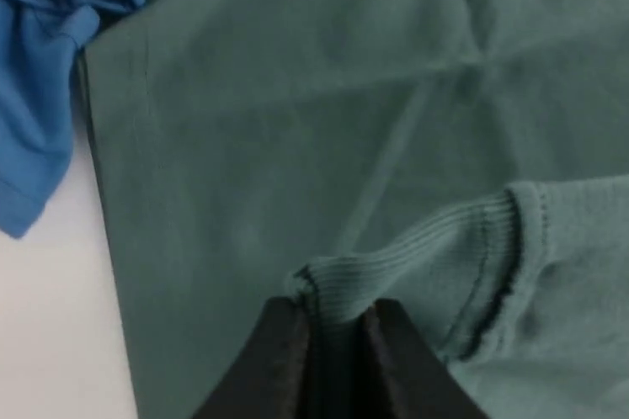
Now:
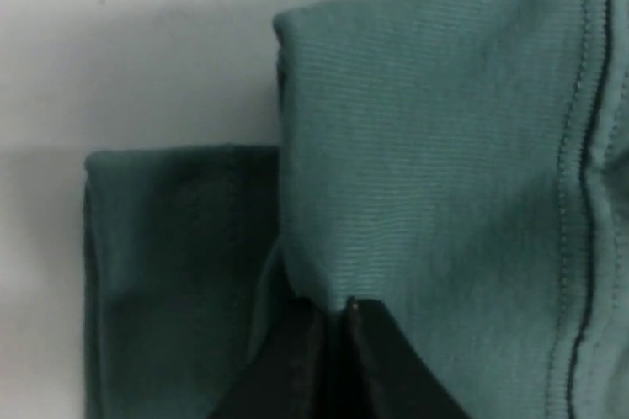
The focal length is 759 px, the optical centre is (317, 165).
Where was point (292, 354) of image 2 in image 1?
on the gripper
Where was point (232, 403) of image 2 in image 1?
on the gripper
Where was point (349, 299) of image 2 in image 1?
on the gripper
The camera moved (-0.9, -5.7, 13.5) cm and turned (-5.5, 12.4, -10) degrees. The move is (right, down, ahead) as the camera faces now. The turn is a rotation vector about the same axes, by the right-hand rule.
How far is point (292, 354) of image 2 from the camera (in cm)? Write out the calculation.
In image 1: it moves with the camera, so can't triangulate
Depth by eye ≈ 9.5 cm
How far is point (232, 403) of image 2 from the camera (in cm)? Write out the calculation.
In image 1: it moves with the camera, so can't triangulate
Depth by eye ≈ 8.4 cm
